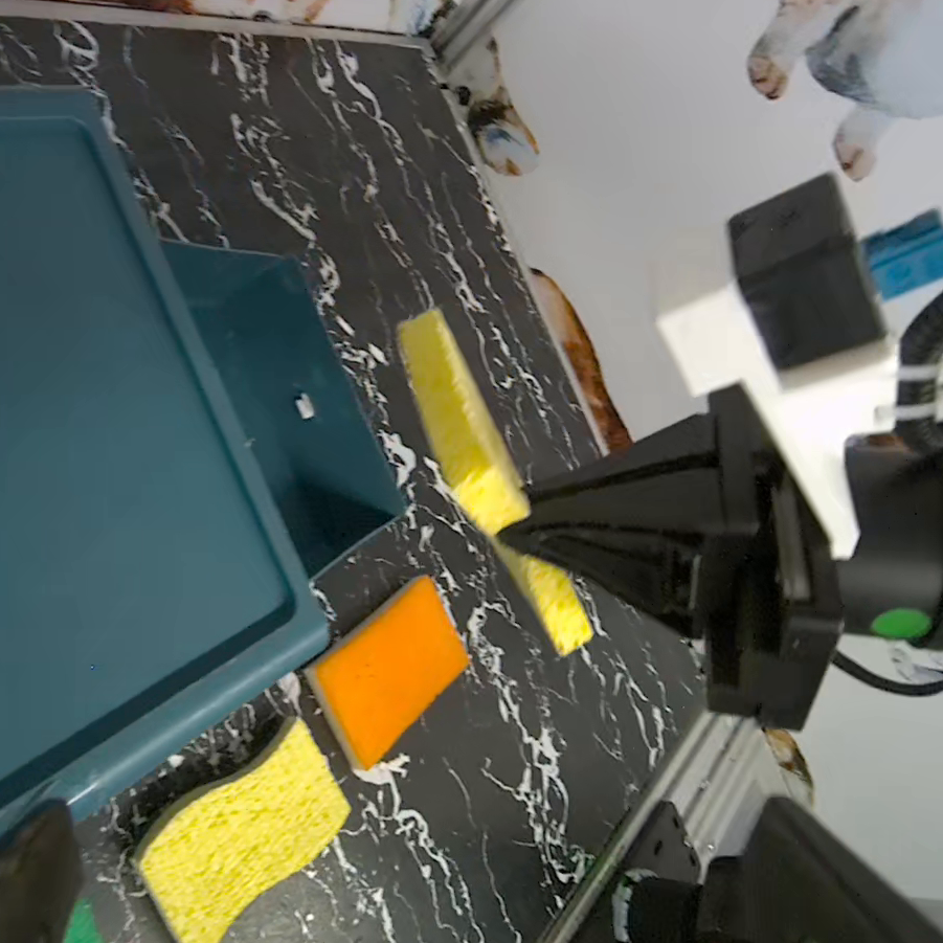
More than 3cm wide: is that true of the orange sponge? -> yep
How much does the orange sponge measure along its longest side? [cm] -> 11.3
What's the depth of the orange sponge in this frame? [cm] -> 46.4
